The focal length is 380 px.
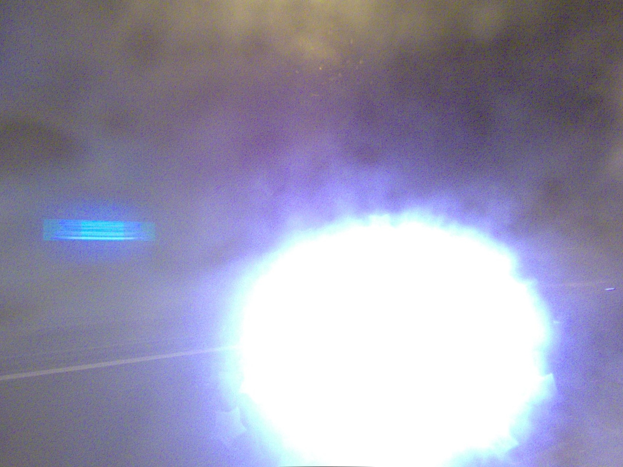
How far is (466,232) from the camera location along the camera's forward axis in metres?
9.63

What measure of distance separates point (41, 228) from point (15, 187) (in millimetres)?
598

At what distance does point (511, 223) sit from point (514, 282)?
6986 millimetres

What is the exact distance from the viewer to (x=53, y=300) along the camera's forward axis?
215 inches

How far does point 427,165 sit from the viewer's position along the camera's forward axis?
8886 mm

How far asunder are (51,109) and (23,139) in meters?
0.53

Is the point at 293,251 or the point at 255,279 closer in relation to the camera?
the point at 255,279

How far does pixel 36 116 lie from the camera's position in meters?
5.42

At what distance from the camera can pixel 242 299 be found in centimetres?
672

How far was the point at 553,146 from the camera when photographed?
35.5 ft

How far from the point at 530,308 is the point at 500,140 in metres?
7.09

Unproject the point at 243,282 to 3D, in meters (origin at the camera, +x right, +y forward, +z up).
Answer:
(-1.18, 6.77, -0.83)

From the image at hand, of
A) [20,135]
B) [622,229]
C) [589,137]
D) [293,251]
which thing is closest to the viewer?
[20,135]

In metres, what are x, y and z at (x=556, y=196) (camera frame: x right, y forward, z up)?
(7.52, 11.45, 1.10)

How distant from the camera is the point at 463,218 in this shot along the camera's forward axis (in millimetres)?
9598

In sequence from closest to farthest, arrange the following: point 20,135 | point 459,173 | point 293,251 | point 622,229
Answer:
1. point 20,135
2. point 293,251
3. point 459,173
4. point 622,229

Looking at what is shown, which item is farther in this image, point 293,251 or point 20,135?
point 293,251

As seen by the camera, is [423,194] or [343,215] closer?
[343,215]

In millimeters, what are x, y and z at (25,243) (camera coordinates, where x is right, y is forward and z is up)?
(-3910, 5444, -134)

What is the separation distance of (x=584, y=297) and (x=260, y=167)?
17.3 ft

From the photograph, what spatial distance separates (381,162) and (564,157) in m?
6.82

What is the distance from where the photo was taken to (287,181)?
7177mm

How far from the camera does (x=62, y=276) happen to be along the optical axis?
5.58 metres
